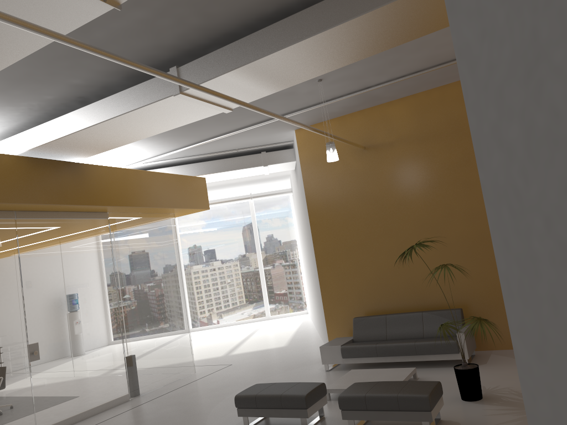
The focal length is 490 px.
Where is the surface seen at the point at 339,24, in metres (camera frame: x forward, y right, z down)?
(4.65, 0.53, -1.78)

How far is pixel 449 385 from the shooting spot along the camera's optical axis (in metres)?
6.45

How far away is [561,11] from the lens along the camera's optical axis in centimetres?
103

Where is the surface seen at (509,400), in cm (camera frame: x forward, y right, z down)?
(554, 255, 213)

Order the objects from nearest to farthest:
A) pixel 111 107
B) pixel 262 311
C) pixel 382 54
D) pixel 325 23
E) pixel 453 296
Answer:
pixel 325 23 → pixel 111 107 → pixel 382 54 → pixel 453 296 → pixel 262 311

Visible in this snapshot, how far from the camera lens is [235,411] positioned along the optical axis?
680 cm

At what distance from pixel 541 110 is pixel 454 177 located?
752cm

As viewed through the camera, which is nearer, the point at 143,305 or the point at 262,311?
the point at 143,305

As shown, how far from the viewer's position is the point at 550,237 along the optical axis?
1.21m

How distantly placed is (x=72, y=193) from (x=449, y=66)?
615cm

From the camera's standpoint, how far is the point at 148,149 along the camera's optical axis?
9597 millimetres

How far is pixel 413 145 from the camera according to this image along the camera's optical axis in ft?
28.4

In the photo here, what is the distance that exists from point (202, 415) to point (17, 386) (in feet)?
8.54

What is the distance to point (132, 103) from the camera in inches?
235

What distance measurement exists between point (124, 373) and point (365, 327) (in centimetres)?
425

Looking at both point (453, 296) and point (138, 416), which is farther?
point (453, 296)

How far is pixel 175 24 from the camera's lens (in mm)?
5042

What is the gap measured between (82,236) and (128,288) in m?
1.30

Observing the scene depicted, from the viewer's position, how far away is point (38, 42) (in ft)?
13.8

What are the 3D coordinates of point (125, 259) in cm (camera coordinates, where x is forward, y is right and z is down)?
(892, -286, 86)

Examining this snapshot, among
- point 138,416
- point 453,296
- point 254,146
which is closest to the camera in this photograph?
point 138,416

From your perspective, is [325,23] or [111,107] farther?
[111,107]

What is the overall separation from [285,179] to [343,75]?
8.33m
